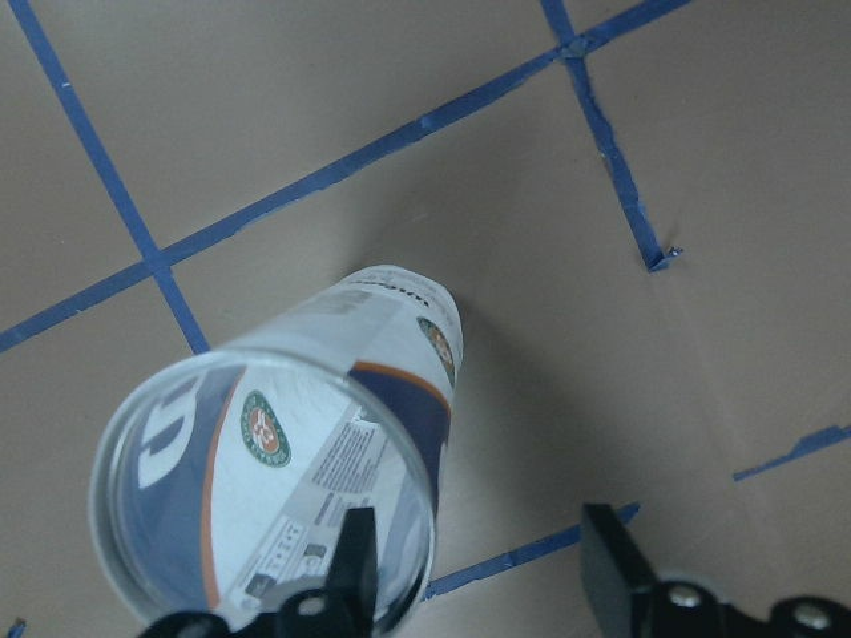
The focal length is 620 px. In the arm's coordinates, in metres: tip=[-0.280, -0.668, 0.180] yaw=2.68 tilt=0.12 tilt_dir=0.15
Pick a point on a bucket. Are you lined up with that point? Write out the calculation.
Bucket: at (258, 451)
Where the gripper would land: (483, 370)
Gap right in the picture: about -0.079 m
Gap up in the picture: about 0.002 m
Picture right, in the arm's axes = (cos(yaw), sin(yaw)) = (cos(2.68), sin(2.68)) = (-0.895, 0.445)
Picture up, in the arm's axes = (-sin(yaw), cos(yaw)) = (-0.445, -0.895)
Move = gap right * picture right + gap up * picture up = -0.079 * (-0.895, 0.445) + 0.002 * (-0.445, -0.895) = (0.070, -0.037) m
Goal = tip + move = (-0.280, -0.668) + (0.070, -0.037) = (-0.210, -0.705) m
Distance to move = sqrt(0.070^2 + (-0.037)^2) = 0.079 m
Lined up (within 0.02 m)? 0.079 >= 0.02, so no
